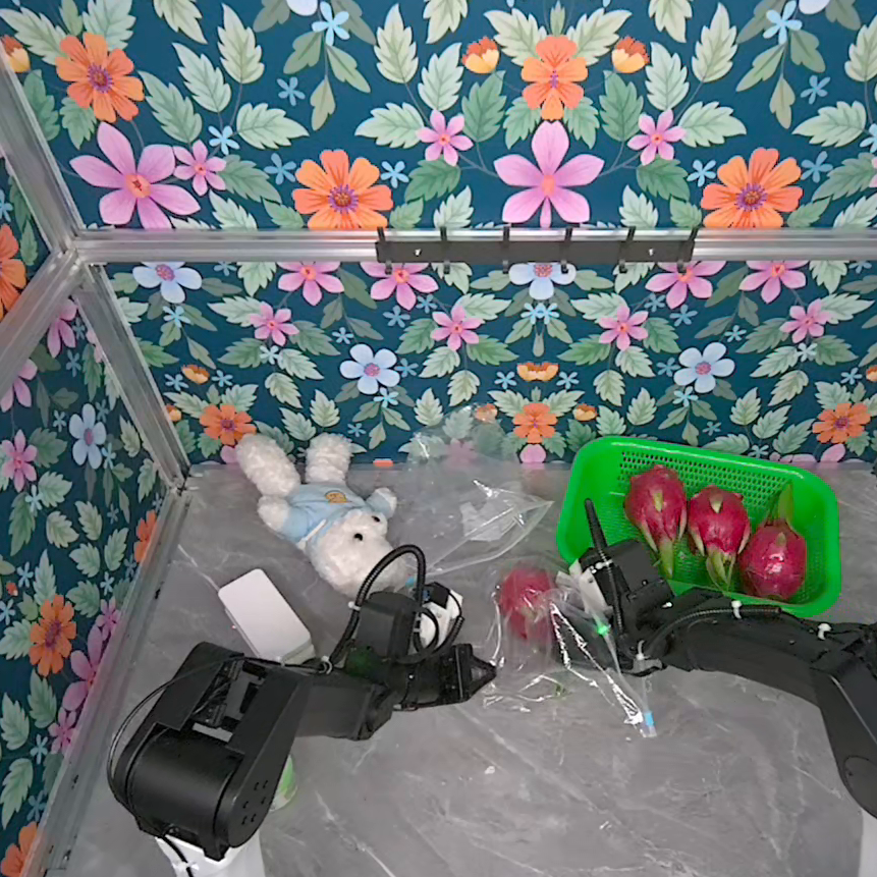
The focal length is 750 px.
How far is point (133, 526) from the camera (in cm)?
115.3
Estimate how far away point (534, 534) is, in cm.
102.3
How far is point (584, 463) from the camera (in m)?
1.109
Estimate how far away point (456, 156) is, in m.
0.872
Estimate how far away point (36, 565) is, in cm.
92.4
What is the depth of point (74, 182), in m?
0.896
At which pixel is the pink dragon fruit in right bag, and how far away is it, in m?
(719, 518), 1.039 m
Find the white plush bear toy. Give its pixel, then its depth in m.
(316, 504), 1.054 m
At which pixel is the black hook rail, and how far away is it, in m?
(443, 250), 0.927 m
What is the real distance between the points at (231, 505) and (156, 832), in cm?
72.9
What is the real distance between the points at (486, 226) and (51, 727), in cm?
83.7
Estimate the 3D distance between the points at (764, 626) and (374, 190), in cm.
67.5
